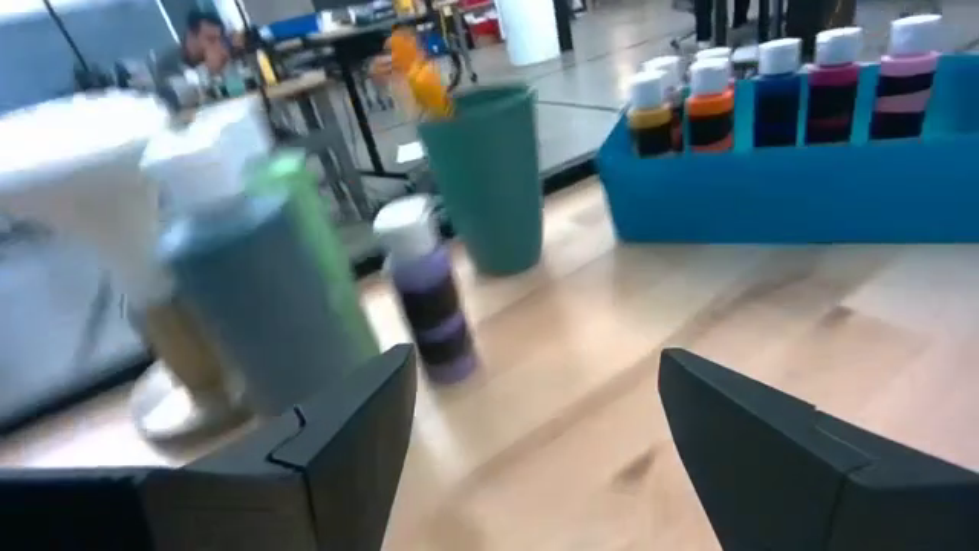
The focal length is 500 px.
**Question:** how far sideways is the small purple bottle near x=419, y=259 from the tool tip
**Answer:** 4.7 cm to the left.

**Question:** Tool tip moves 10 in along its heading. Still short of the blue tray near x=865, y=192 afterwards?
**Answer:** No.

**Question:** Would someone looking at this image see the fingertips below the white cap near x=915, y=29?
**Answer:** Yes.

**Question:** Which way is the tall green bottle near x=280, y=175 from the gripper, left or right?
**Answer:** Left.

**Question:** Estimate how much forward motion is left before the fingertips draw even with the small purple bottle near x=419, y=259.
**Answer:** Approximately 13.8 cm.

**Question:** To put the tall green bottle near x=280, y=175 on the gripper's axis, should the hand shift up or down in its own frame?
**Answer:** Up.

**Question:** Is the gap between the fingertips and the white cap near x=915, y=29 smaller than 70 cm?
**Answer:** Yes.

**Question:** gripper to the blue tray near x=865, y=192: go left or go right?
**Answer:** Right.

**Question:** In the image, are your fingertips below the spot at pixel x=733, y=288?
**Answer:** Yes.

